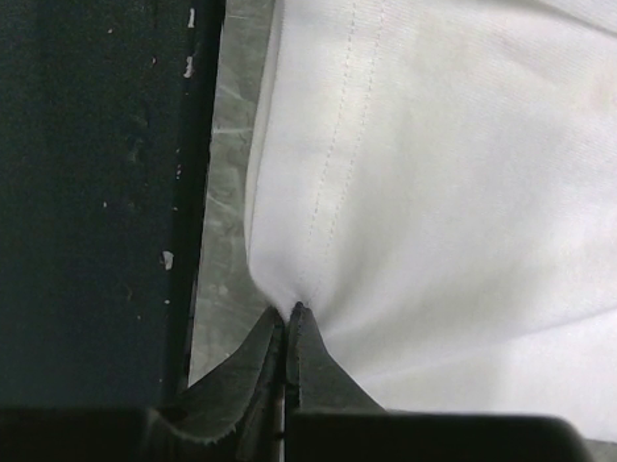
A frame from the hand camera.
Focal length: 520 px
> How far does the spot at <456, 306> lie from the point of view of this shot?
Looks like 144 mm.
> Checking: how far is the spot at <120, 51> from my camera right now?
Depth: 126 mm.
> Let me know the depth of the spot at <314, 7>.
Somewhere near 121 mm.
> Range to the spot at <454, 107>?
Approximately 128 mm.
> Depth estimate for the spot at <141, 241>, please.
144 mm.
> What's the straight distance from the spot at <178, 26> over to the spot at <456, 306>?
Roughly 102 mm in a straight line.
